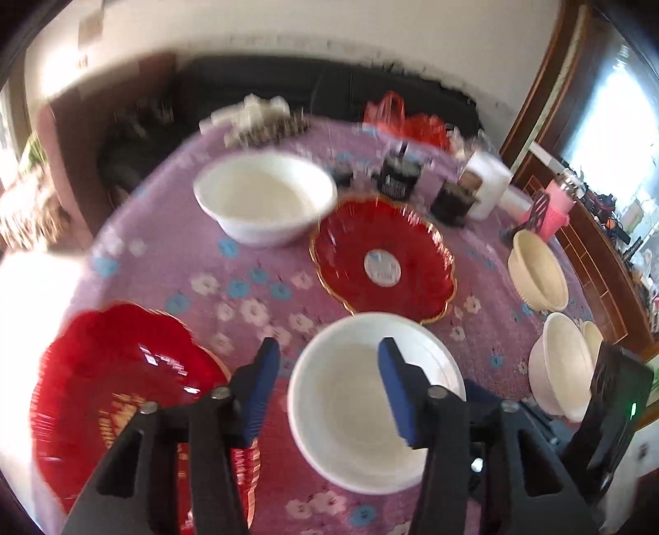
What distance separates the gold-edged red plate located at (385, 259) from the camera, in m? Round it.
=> Somewhere near 0.28 m.
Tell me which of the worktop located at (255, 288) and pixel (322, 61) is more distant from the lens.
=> Pixel (322, 61), by depth.
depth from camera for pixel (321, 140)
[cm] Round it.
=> Approximately 45 cm.
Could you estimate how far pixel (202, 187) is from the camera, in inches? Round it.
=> Somewhere near 9 in.
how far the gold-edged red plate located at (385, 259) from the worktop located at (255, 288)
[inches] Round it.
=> It's about 6 in.
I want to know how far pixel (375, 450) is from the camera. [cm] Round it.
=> The depth is 16 cm.
